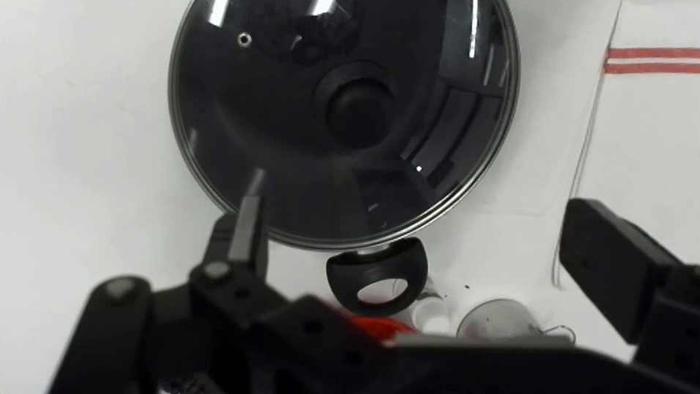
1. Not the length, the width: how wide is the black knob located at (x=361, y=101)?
The width of the black knob located at (x=361, y=101) is 4.1 centimetres.
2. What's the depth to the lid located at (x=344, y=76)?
The camera's distance to the lid located at (x=344, y=76) comes out to 34.7 centimetres.
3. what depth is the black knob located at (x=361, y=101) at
The depth of the black knob located at (x=361, y=101) is 33.5 centimetres.
